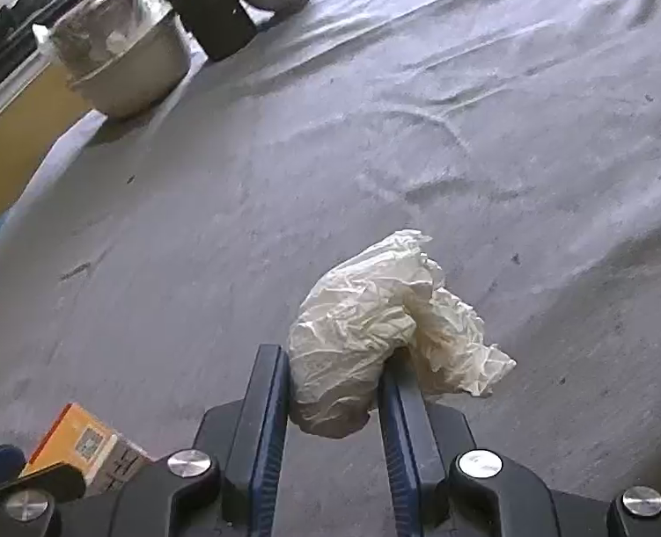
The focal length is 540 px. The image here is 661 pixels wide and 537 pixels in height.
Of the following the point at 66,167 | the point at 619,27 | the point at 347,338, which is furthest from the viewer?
the point at 66,167

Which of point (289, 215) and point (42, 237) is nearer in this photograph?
point (289, 215)

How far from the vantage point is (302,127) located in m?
0.410

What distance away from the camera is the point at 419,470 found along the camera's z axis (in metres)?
0.080

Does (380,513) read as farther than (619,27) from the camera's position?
No

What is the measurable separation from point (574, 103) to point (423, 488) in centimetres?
27.3

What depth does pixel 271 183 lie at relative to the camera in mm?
376

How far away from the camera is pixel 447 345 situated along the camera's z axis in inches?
4.71

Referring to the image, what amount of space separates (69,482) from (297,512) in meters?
0.096

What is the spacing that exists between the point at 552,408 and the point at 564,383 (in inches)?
0.43

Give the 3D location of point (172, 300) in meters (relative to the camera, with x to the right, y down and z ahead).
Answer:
(-0.103, 0.022, 0.343)

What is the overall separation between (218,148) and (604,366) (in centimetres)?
36.3

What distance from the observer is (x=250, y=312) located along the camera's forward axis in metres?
0.300

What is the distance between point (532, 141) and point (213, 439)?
25.3 centimetres

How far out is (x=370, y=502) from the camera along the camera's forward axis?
198 mm

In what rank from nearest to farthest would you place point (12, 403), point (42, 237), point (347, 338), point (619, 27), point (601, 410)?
point (347, 338) < point (601, 410) < point (619, 27) < point (12, 403) < point (42, 237)

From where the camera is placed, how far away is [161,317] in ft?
1.103

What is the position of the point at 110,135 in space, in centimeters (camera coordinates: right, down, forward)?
(-28.1, -16.5, 63.6)

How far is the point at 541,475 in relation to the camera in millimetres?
171

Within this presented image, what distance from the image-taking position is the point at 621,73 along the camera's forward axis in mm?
277

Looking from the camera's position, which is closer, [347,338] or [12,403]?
[347,338]

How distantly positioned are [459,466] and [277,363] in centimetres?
4.8

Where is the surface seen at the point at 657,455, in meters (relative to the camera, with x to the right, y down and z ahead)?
(0.110, 0.066, 0.152)
